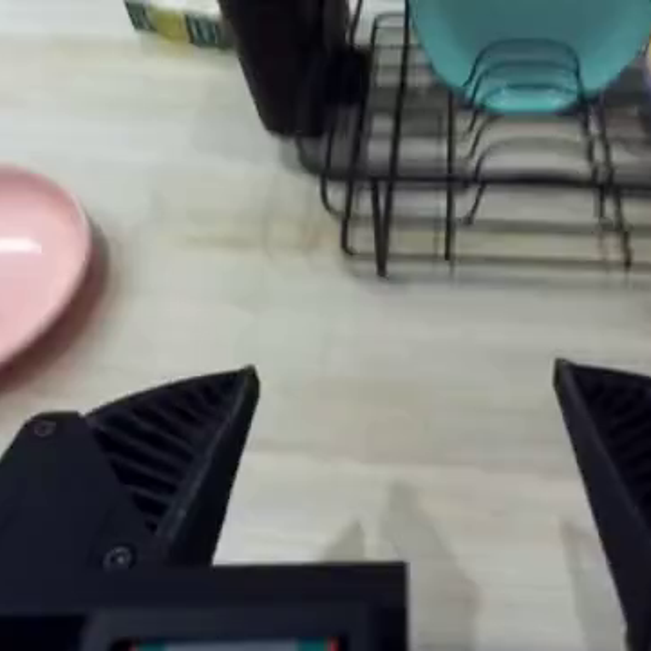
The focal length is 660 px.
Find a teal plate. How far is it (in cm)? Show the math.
Location: (530, 55)
Endpoints: (429, 56), (635, 56)
Size in the image = 635 - 429 = 206 px
Real size ≈ 14.7 cm
Distance = focal length · real size / size in the image = 660 · 14.7 / 206 = 47.1 cm
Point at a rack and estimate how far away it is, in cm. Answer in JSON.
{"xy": [563, 161], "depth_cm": 47.7}
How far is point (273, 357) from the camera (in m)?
0.382
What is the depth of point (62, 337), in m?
0.391
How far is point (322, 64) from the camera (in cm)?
41.0
